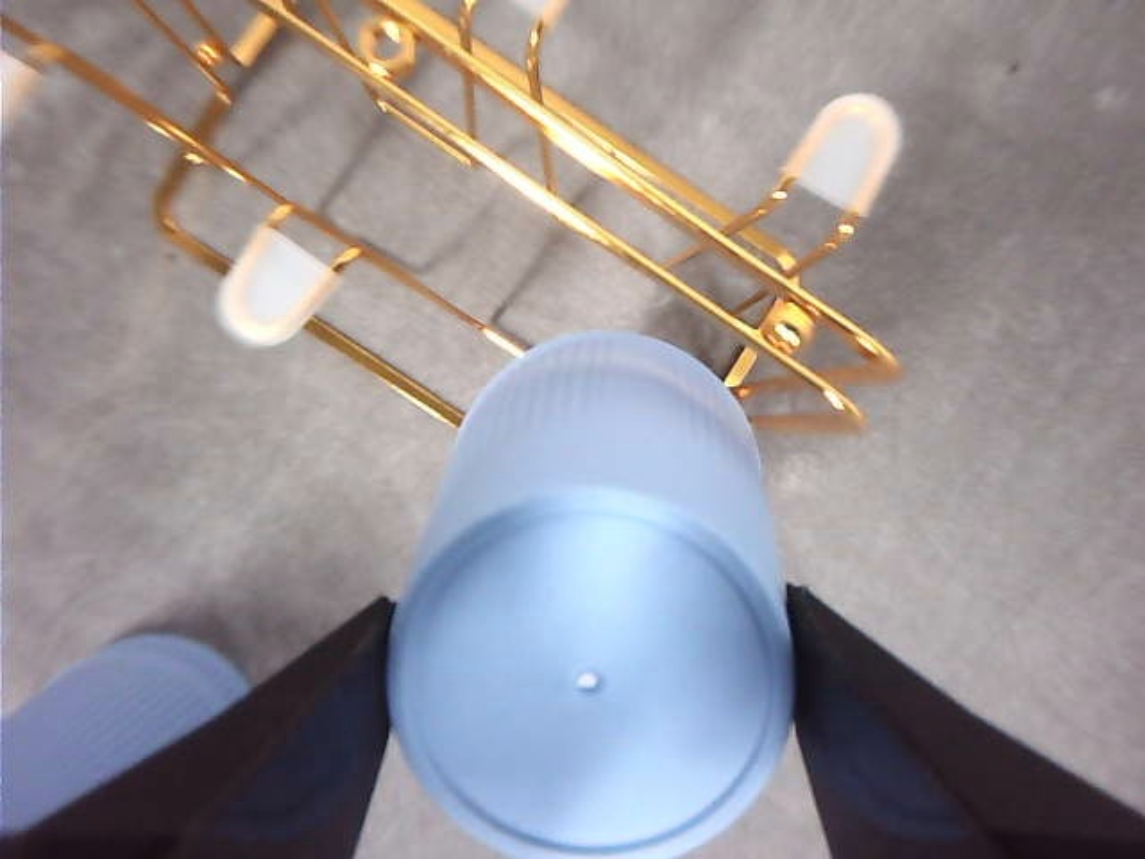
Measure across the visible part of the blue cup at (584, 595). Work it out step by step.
True span ≈ 5.0 cm
Edge pixels: (407, 595), (780, 595)
Span in pixels = 780 - 407 = 373 px
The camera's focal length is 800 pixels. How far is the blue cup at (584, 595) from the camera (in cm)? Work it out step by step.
Distance from the camera = focal length × true span / span in pixels = 800 × 5.0 / 373 = 10.7 cm
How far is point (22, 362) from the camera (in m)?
0.316
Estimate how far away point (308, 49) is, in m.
0.314
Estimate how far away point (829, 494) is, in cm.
32.1
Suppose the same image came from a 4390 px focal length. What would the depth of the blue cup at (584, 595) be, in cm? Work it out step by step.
Distance from the camera = focal length × true span / span in pixels = 4390 × 5.0 / 373 = 58.8 cm
